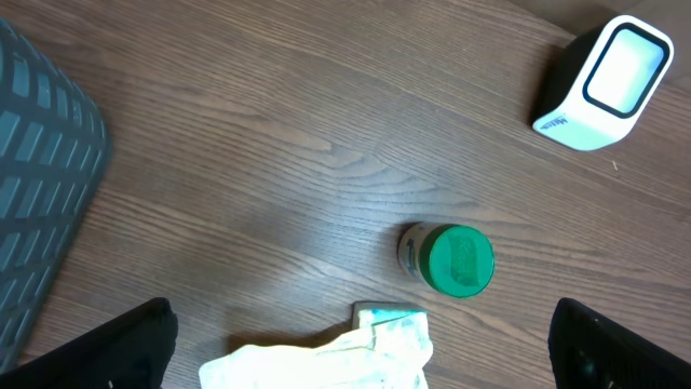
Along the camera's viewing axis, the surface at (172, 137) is 35.2 centimetres out.
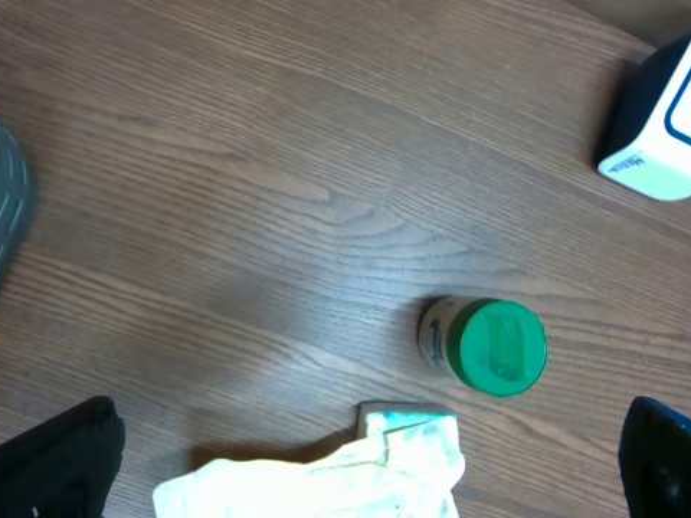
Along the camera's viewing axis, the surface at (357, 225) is 38.6 centimetres out.
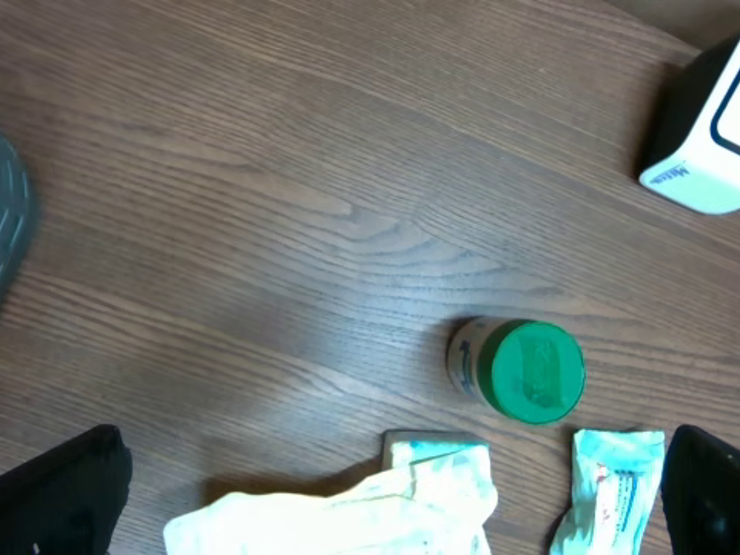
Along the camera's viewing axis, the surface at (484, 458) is 36.5 centimetres out.
